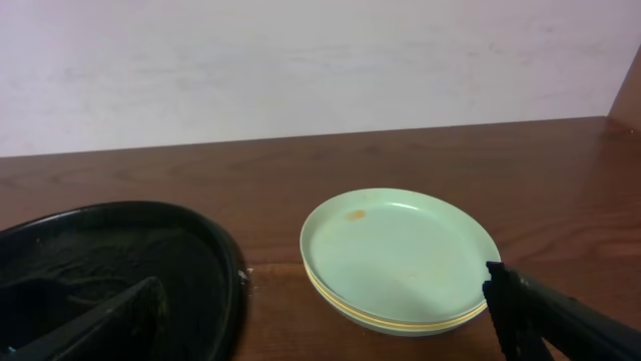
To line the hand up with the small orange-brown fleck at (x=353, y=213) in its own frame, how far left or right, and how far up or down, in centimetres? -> Right by 4.0 cm, down by 12.3 cm.
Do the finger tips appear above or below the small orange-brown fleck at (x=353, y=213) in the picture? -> Below.
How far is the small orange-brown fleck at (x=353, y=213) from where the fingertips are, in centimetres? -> 28.9 cm.
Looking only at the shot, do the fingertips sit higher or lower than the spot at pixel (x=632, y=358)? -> Higher.
